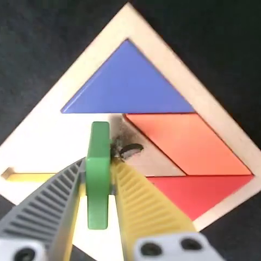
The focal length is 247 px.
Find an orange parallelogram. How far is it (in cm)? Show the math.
Position in the image: (181, 144)
Edges: (172, 161), (207, 124)
Apparent size = √((207 - 172)² + (161 - 124)²) = 51 px
True size ≈ 2.6 cm
Distance = focal length · true size / apparent size = 247 · 2.6 / 51 = 12.6 cm
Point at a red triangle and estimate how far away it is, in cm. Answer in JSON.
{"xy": [198, 190], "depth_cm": 14.1}
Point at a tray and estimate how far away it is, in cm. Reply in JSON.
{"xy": [35, 158], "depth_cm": 13.7}
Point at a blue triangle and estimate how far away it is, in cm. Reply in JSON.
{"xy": [127, 84], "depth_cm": 11.9}
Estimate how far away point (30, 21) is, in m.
0.11
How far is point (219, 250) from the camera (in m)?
0.16
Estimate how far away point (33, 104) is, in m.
0.13
